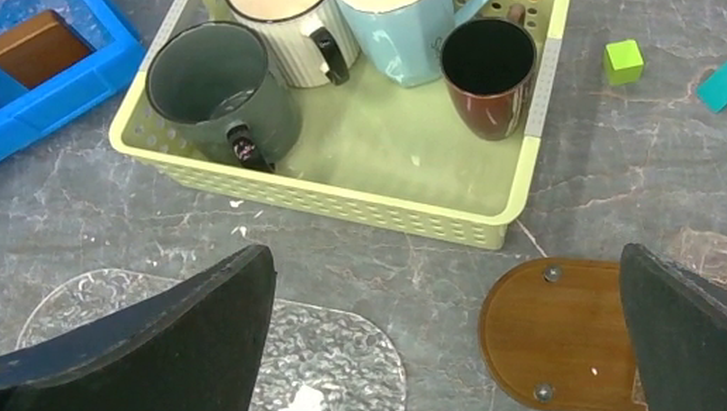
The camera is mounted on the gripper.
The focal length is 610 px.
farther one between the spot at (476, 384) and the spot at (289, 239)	The spot at (289, 239).
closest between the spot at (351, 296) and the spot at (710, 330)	The spot at (710, 330).
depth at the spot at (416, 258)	17.9 inches.
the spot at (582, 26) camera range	19.7 inches.
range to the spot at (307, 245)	18.9 inches.
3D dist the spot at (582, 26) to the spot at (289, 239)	12.0 inches.
